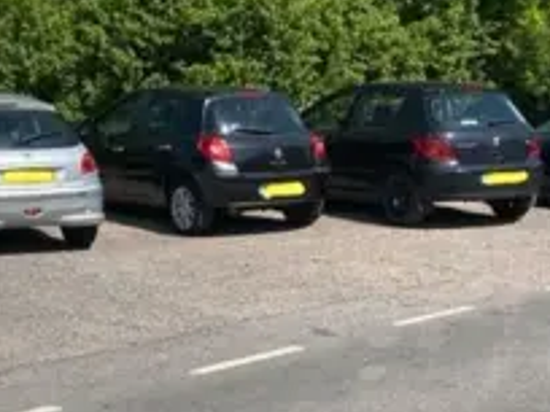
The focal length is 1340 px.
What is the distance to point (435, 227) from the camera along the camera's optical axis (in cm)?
1470

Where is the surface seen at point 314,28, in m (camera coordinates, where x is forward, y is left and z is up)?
(18.44, -0.54, 2.44)

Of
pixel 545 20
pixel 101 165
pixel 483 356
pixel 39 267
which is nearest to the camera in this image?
pixel 483 356

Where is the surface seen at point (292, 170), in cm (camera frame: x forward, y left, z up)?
(1383, -18, 36)

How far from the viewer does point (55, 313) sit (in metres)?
9.72

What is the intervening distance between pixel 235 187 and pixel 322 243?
1.04 metres

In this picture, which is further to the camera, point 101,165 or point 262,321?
point 101,165

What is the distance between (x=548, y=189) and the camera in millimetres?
16555

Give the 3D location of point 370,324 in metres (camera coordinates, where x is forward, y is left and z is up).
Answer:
(9.34, -0.67, -0.83)

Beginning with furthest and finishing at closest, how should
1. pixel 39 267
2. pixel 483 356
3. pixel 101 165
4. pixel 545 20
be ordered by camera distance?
1. pixel 545 20
2. pixel 101 165
3. pixel 39 267
4. pixel 483 356

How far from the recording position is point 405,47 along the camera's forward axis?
20.1 meters

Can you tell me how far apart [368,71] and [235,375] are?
12.3 m

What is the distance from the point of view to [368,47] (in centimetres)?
1955

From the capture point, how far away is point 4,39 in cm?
1589

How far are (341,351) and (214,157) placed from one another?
5332 millimetres

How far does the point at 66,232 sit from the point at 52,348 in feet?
14.2

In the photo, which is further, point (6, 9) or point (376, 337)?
point (6, 9)

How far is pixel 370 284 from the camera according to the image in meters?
11.1

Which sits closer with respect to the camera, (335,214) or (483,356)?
(483,356)

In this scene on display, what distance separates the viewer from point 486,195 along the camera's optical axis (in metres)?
14.4

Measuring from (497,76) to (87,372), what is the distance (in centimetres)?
1621

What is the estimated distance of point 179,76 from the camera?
675 inches

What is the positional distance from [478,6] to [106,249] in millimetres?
11753
